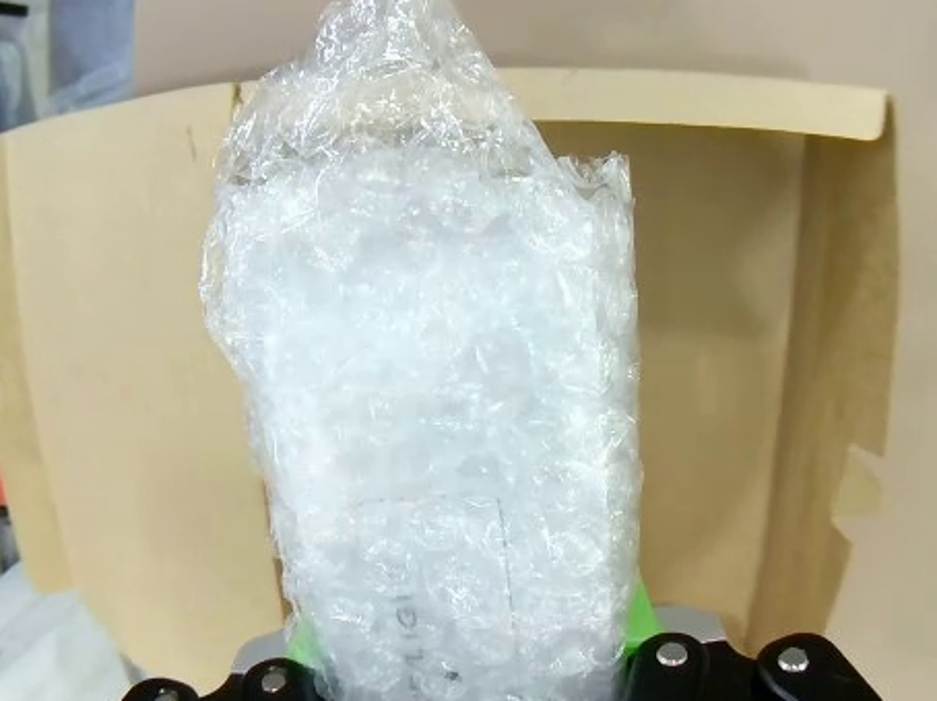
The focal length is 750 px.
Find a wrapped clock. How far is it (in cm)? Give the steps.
Pixel: (434, 372)
Edge pixels: (248, 412), (636, 391)
Apparent size = √((636 - 248)² + (412 - 391)²) = 389 px
Real size ≈ 5.1 cm
Depth = focal length × real size / apparent size = 750 × 5.1 / 389 = 9.8 cm
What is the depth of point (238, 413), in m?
0.228
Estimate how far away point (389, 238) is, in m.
0.087
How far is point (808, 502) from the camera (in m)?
0.249
